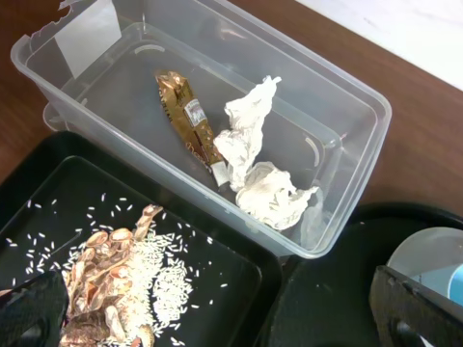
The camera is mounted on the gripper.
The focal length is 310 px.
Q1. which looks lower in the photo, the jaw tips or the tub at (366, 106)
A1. The jaw tips are lower in the photo.

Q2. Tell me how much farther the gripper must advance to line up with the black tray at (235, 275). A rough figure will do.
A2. Looking down the gripper's axis, the fingertips are behind the black tray at (235, 275) by 17 cm.

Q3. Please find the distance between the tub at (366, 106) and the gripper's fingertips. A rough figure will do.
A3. The tub at (366, 106) lies roughly 29 cm from the fingertips.

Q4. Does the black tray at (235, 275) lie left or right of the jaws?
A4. The black tray at (235, 275) lies to the gripper's right.

